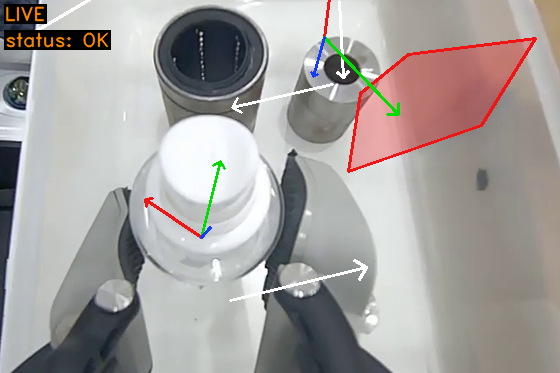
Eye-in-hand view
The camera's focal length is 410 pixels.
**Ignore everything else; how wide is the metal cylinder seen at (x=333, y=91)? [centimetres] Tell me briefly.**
Something like 3.5 centimetres.

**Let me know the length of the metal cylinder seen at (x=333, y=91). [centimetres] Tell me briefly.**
Estimated 6.1 centimetres.

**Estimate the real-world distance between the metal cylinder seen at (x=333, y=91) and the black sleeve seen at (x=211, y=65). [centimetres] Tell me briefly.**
Best guess: 6.4 centimetres.

